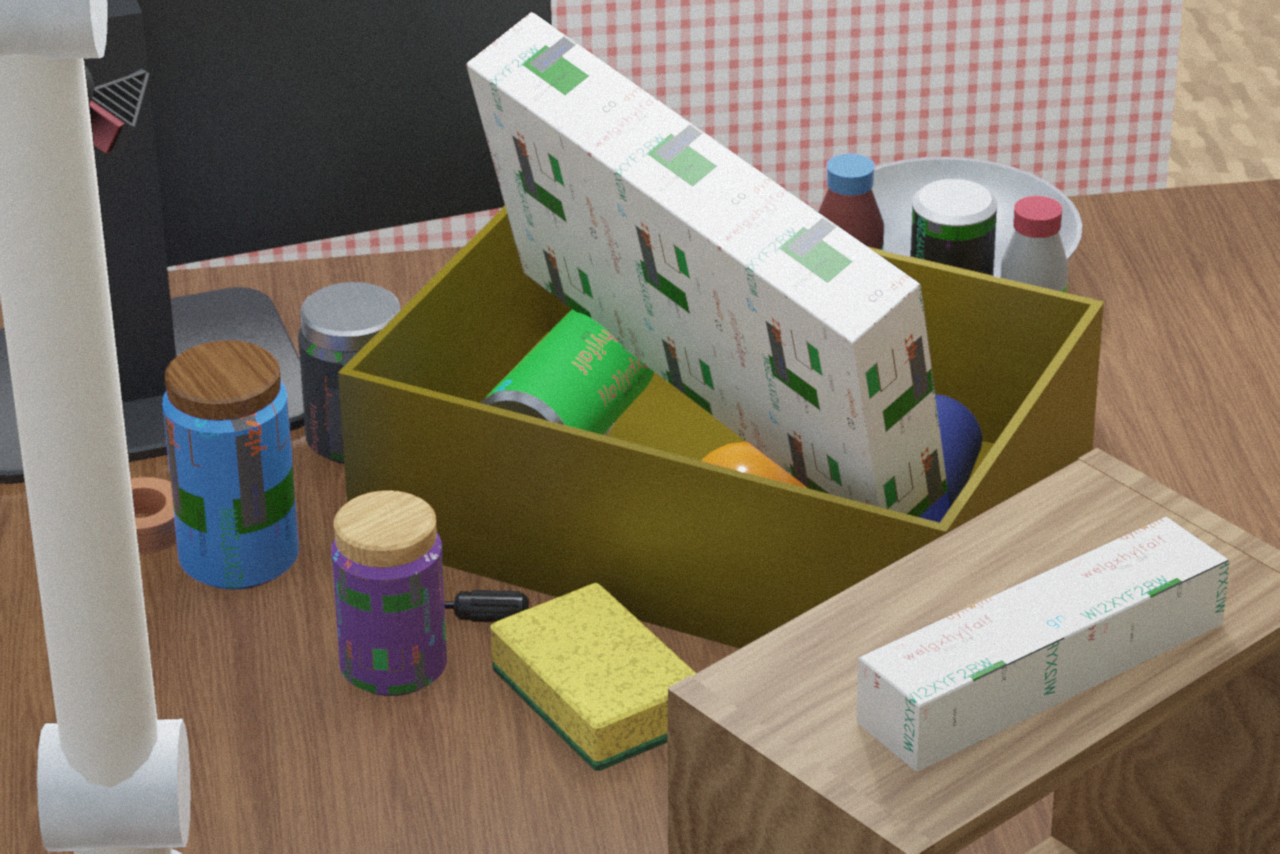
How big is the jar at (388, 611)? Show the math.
Actual size ≈ 11.6 cm
Edges: (383, 491), (393, 695)
Size in the image = √((393 − 383)² + (695 − 491)²) = 204 px
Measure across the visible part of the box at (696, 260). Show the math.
Actual size ≈ 33.6 cm
Edges: (475, 94), (941, 444)
Size in the image = √((941 − 475)² + (444 − 94)²) = 583 px
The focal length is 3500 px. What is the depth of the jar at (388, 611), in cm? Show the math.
Depth = focal length × actual size ÷ size in the image = 3500 × 11.6 ÷ 204 = 199.0 cm
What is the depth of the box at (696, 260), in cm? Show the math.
Depth = focal length × actual size ÷ size in the image = 3500 × 33.6 ÷ 583 = 201.7 cm
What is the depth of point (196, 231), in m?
2.200
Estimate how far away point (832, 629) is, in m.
1.610
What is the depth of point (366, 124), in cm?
219.9
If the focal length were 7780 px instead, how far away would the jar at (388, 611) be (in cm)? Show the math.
Depth = focal length × actual size ÷ size in the image = 7780 × 11.6 ÷ 204 = 442.4 cm
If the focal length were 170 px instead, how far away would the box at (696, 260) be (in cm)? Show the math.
Depth = focal length × actual size ÷ size in the image = 170 × 33.6 ÷ 583 = 9.8 cm
